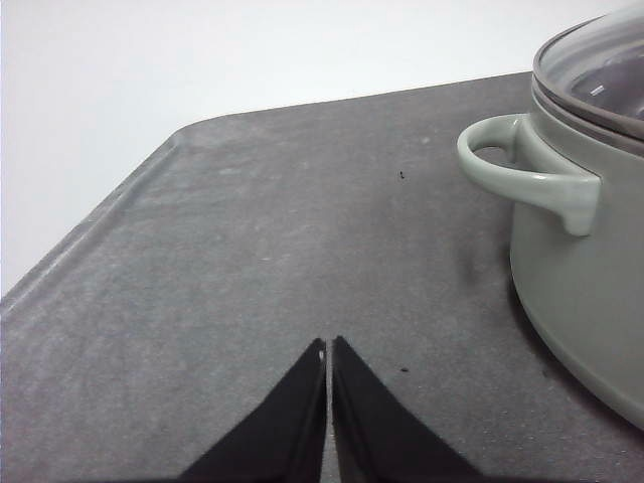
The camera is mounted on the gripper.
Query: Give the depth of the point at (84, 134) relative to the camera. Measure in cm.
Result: 76.9 cm
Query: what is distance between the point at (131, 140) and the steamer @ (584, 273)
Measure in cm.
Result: 76.3 cm
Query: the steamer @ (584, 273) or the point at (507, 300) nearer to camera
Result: the steamer @ (584, 273)
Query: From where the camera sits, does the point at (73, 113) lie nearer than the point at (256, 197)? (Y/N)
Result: N
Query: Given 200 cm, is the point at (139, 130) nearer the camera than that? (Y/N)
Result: Y
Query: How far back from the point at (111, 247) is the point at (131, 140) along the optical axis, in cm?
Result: 32.6 cm
